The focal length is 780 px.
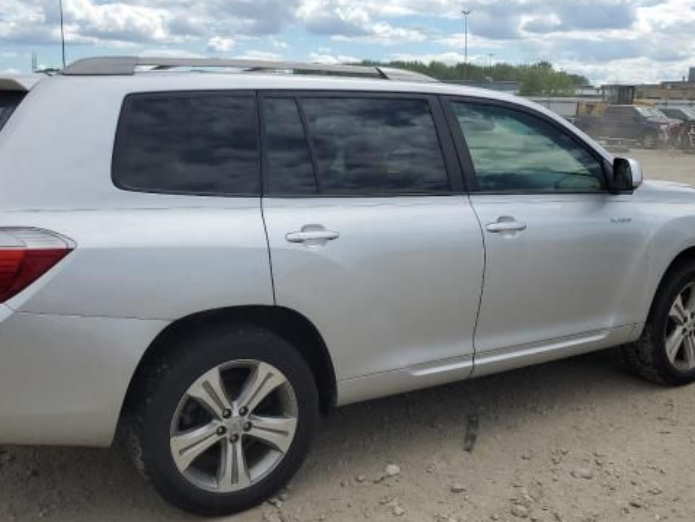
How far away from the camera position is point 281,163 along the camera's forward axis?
3.22 m

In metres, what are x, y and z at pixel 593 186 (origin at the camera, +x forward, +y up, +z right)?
(4.16, 0.39, 1.29)

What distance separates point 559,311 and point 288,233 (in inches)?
64.1

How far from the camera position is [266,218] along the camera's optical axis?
3.08 meters

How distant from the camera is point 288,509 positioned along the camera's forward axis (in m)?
3.27

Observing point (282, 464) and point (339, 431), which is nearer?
point (282, 464)

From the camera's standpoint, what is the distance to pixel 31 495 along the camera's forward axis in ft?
11.0

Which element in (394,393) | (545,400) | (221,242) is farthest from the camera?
(545,400)

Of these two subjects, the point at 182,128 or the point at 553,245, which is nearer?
the point at 182,128

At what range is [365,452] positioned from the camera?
12.4 feet

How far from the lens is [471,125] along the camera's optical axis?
3802 millimetres

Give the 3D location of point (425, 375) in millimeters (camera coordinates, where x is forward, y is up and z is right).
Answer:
(3592, -526, 356)

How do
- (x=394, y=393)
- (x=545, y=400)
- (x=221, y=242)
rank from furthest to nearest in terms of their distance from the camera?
(x=545, y=400) → (x=394, y=393) → (x=221, y=242)

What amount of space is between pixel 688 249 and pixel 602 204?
0.79 meters

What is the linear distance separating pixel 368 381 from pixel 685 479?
150cm

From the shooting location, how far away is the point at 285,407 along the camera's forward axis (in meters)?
3.24

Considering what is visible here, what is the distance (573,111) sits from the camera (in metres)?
39.6

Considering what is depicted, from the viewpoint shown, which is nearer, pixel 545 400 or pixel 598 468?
pixel 598 468

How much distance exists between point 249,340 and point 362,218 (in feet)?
2.33

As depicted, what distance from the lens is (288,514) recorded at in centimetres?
323

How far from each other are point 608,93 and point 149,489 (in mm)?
44047

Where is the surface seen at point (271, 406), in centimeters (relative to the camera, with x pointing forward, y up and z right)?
(327, -61, -32)

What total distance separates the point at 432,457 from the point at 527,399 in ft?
3.12
